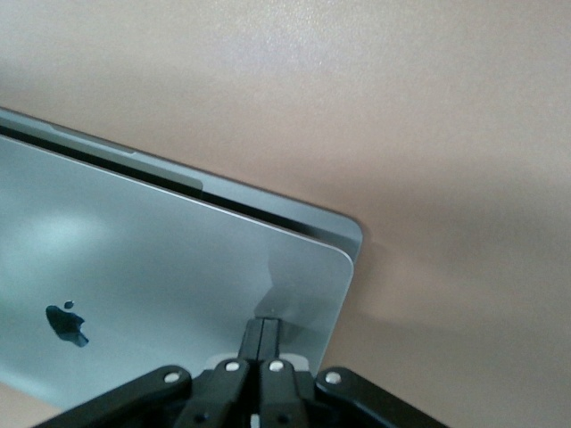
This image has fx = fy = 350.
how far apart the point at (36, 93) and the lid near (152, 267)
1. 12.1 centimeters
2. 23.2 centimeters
1.
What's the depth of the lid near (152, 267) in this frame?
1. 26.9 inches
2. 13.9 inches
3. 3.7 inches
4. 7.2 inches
4.
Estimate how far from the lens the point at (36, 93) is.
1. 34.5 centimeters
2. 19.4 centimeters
2.
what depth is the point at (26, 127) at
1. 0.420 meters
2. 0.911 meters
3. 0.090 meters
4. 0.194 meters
4.
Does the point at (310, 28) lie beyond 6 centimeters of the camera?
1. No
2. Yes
2.
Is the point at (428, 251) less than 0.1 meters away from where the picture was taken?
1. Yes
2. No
2.
